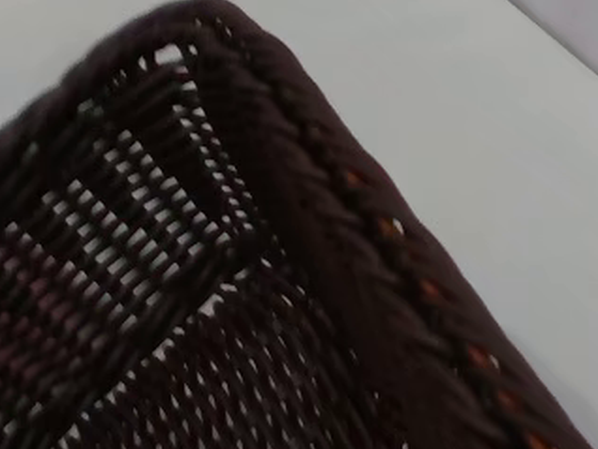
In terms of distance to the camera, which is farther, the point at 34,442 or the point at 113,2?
the point at 113,2

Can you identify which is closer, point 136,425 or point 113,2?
point 136,425

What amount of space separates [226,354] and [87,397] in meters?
0.057

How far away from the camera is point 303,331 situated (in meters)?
0.462

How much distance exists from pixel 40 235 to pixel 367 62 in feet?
0.958

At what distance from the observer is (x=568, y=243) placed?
51.2 cm

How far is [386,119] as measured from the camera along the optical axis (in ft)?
2.047

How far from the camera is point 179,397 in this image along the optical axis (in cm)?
45.5

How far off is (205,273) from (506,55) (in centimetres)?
25.7

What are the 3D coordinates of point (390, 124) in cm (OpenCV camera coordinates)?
(5.0, -5.5, 61.8)

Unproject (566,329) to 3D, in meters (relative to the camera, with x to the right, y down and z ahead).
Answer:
(0.112, 0.044, 0.471)

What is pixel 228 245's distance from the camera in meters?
0.483

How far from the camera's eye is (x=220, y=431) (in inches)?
17.25

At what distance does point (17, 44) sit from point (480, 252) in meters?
0.414

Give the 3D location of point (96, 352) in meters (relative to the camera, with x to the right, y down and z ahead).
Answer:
(-0.081, 0.051, 0.463)

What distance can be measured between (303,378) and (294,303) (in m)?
0.038

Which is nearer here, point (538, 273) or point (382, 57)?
point (538, 273)

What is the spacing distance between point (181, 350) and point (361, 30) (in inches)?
11.94

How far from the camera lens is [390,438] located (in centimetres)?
41.4

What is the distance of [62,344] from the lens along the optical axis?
1.493 ft

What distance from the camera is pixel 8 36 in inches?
31.83
